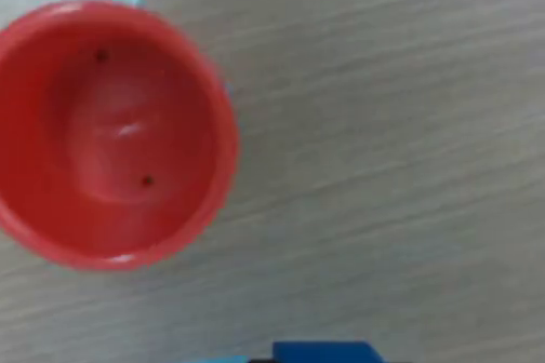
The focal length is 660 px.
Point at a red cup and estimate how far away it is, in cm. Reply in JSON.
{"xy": [98, 130], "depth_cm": 29.6}
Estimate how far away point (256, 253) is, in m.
0.31
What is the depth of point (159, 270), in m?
0.31
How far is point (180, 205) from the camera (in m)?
0.27
